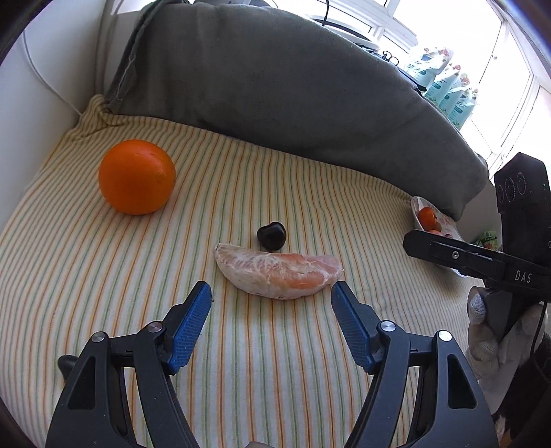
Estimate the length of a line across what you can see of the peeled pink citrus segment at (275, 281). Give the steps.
True span ≈ 3.5 cm
Opposite edges: (273, 299), (279, 253)
Span in pixels = √((279 - 273)² + (299 - 253)²) = 46 px
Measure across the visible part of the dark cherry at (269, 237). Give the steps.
True span ≈ 2.6 cm
Opposite edges: (258, 242), (286, 232)
Span in pixels = √((286 - 258)² + (242 - 232)²) = 30 px
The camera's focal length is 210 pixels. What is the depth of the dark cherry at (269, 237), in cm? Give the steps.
Distance = focal length × true span / span in pixels = 210 × 2.6 / 30 = 18.2 cm
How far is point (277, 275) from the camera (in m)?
0.142
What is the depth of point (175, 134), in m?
0.233
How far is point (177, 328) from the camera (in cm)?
7.3
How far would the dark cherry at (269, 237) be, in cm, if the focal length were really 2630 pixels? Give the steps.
Distance = focal length × true span / span in pixels = 2630 × 2.6 / 30 = 227.9 cm
